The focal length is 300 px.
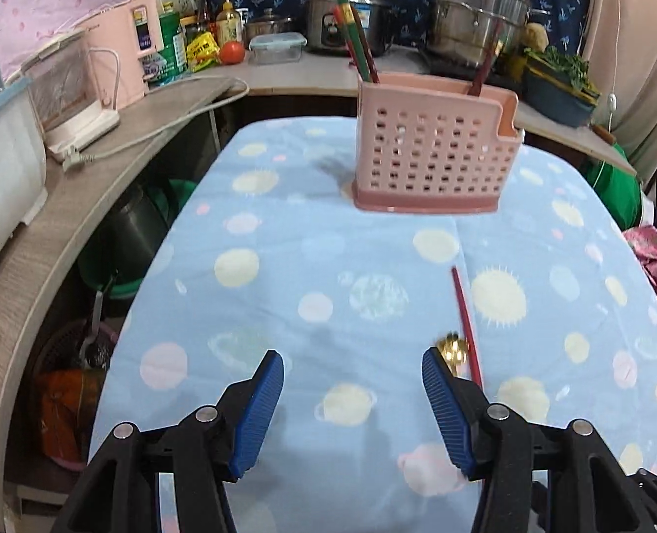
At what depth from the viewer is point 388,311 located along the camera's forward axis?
0.835ft

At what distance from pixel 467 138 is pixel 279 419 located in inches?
11.90

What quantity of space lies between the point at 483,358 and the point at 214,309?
0.238 m

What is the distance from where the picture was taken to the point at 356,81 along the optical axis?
0.559m

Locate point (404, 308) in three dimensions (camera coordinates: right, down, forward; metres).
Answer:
(0.066, 0.036, 0.256)

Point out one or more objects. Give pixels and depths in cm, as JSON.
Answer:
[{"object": "pink basket", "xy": [432, 152], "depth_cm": 28.0}, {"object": "blue spotted cloth", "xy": [301, 251], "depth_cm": 30.0}, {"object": "kitchen worktop", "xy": [301, 74], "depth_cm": 59.1}]

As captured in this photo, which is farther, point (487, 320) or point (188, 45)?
point (188, 45)

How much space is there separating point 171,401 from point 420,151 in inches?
12.59

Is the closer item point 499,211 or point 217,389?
point 217,389

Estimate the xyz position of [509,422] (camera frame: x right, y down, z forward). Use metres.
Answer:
(0.047, 0.041, 0.062)

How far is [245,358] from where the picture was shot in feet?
0.752

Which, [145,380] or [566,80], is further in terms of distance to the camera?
[566,80]

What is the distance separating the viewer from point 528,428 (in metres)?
0.058

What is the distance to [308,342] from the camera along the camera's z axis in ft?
0.782

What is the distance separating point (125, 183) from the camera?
30.0 cm

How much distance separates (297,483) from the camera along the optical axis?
0.551 feet

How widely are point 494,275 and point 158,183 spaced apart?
63.0 cm

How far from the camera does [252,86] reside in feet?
1.770
